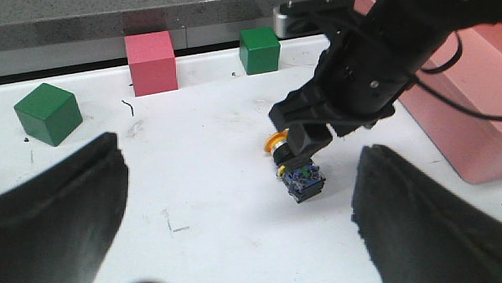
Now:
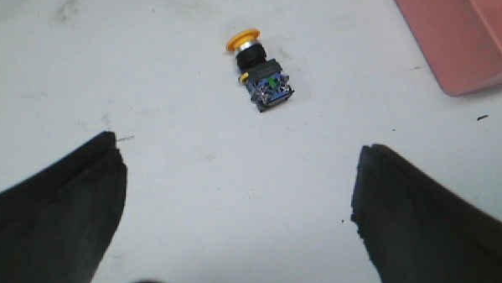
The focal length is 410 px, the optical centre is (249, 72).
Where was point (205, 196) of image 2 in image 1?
[254, 279]
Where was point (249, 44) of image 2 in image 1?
[282, 142]
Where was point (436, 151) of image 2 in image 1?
hidden
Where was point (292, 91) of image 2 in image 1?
[324, 179]
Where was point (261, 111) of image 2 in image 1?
[298, 202]
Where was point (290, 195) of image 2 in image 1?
[333, 277]
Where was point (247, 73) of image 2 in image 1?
[283, 166]
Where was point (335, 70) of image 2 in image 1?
hidden
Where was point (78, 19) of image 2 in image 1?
[144, 135]
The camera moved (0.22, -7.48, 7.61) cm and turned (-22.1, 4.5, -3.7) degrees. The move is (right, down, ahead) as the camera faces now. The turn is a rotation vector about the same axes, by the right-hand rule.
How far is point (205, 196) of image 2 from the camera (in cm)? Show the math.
Match in image 1: (254, 279)
Lens distortion: small
Corrected for the turn = (254, 279) rotated by (22.1, -4.5, 3.7) degrees = (215, 105)
Parallax in y = 105 - 196 = -91 px
Pixels from centre = 105 - 72 = 33 px
Depth = (focal length * move down - pixels from centre * move ahead) / parallax = (410 * (-7.48) - 33 * 7.61) / (-91) = (-3066.8 - 251.13) / (-91) = -3317.93 / (-91) = 36.5 cm
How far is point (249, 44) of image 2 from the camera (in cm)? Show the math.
Match in image 1: (282, 142)
Lens distortion: small
Corrected for the turn = (282, 142) rotated by (22.1, -4.5, 3.7) degrees = (250, -17)
Parallax in y = -17 - 44 = -61 px
Pixels from centre = -17 - 72 = -89 px
Depth = (focal length * move down - pixels from centre * move ahead) / parallax = (410 * (-7.48) - (-89) * 7.61) / (-61) = (-3066.8 - (-677.29)) / (-61) = -2389.51 / (-61) = 39.2 cm
